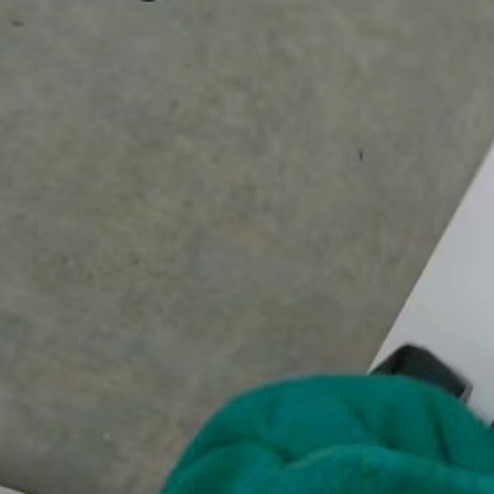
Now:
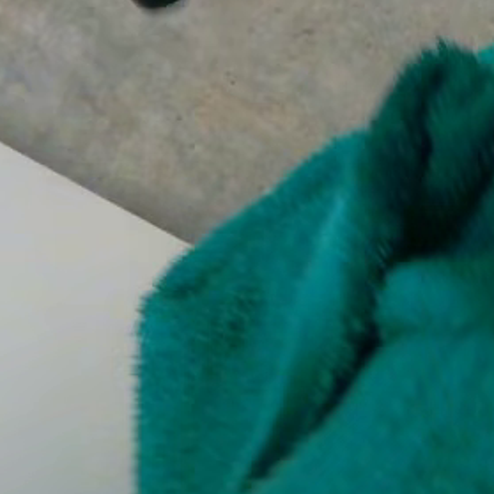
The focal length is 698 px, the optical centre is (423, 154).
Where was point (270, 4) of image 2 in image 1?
[100, 286]
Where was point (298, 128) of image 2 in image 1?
[132, 382]
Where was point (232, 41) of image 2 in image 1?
[68, 320]
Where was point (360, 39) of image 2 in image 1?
[181, 305]
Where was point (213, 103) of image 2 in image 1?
[54, 372]
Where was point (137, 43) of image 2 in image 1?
out of view
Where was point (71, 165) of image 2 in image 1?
out of view
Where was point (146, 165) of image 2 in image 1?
out of view
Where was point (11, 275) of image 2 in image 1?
out of view
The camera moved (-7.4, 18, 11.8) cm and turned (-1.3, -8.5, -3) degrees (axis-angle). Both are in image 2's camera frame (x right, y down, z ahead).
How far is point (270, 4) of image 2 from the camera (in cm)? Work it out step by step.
Same point in image 1: (100, 286)
Lens distortion: small
Without the rotation = (100, 286) rotated by (1.3, 8.5, 3) degrees = (214, 249)
Parallax in y = 249 - 4 = 245 px
Pixels from centre = 249 - 154 = 95 px
Depth = (focal length × move down - pixels from centre × move ahead) / parallax = (698 × 18 - 95 × 11.8) / 245 = (12564 - 1121) / 245 = 11443 / 245 = 46.7 cm
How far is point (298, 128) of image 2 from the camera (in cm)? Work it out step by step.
Same point in image 1: (132, 382)
Lens distortion: small
Without the rotation = (132, 382) rotated by (1.3, 8.5, 3) degrees = (238, 342)
Parallax in y = 342 - 128 = 214 px
Pixels from centre = 342 - 154 = 188 px
Depth = (focal length × move down - pixels from centre × move ahead) / parallax = (698 × 18 - 188 × 11.8) / 214 = (12564 - 2218.4) / 214 = 10345.6 / 214 = 48.3 cm
